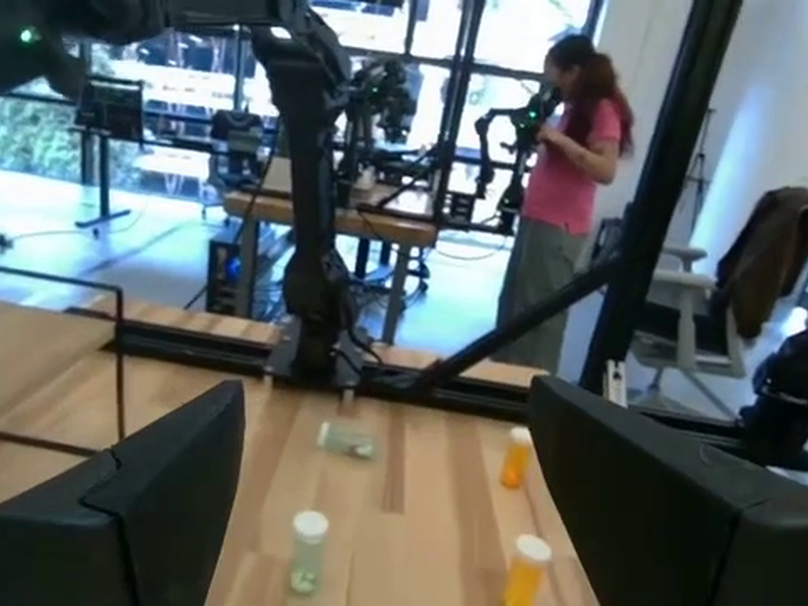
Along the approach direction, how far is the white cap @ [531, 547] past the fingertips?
about 23.1 centimeters

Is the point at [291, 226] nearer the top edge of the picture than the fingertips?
yes

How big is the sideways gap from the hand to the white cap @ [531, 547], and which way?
13.7 centimeters right

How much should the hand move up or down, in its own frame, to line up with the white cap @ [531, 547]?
25.9 centimeters down

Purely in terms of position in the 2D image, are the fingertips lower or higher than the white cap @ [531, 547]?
higher

